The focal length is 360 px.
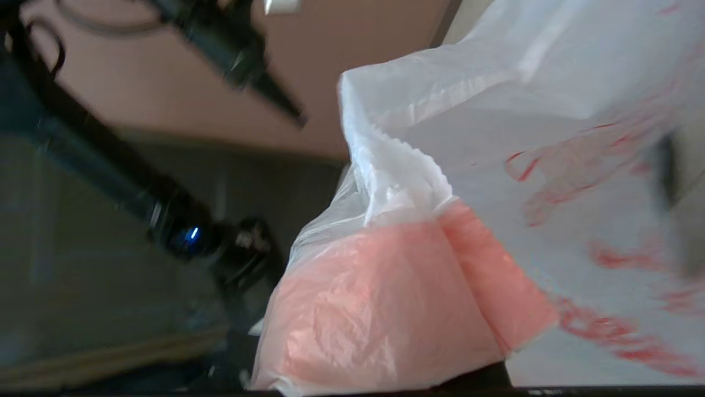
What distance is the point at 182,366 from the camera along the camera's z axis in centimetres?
33.6

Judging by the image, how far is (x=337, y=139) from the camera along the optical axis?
919mm
